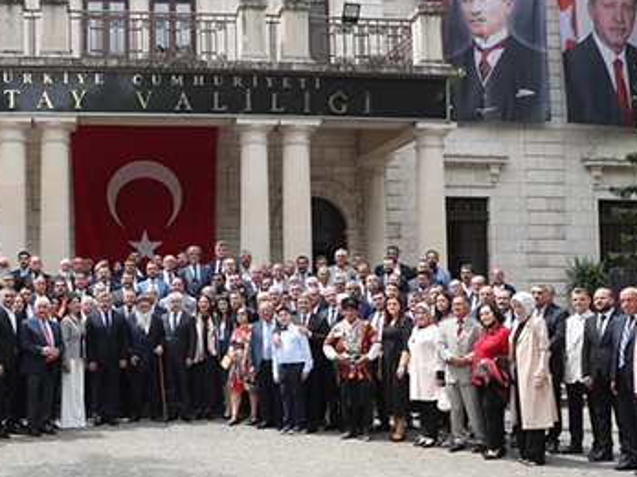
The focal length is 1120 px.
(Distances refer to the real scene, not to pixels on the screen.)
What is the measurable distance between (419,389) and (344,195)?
11.2 meters

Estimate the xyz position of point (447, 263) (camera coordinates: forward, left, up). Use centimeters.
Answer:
(2254, -250, -49)

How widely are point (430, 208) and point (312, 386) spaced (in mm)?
7327

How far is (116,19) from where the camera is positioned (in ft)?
66.1

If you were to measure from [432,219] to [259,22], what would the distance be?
15.1ft

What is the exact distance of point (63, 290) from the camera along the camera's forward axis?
13.9 m

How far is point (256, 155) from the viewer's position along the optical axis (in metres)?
18.3

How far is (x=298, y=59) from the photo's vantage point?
18277 mm

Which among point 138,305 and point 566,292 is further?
point 566,292

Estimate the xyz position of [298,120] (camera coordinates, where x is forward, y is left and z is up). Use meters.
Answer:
(18.22, 0.33, 1.92)

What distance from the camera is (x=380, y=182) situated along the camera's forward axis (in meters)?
22.1

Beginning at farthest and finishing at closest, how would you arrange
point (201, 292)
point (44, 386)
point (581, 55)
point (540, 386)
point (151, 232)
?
point (581, 55) > point (151, 232) > point (201, 292) > point (44, 386) > point (540, 386)

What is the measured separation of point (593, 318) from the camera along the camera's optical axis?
1049 centimetres

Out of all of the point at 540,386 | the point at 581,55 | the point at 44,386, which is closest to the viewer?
the point at 540,386

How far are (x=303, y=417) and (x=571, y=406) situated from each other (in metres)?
3.34

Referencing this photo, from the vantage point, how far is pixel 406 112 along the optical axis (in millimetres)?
18774

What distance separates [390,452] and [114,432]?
129 inches

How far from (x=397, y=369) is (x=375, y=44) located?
996 cm

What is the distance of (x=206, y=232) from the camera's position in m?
20.4

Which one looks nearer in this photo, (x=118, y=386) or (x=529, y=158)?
(x=118, y=386)

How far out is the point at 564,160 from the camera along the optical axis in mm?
24068

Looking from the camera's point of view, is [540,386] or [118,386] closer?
[540,386]

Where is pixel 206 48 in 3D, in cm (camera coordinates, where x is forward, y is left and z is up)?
(2044, 205, 350)
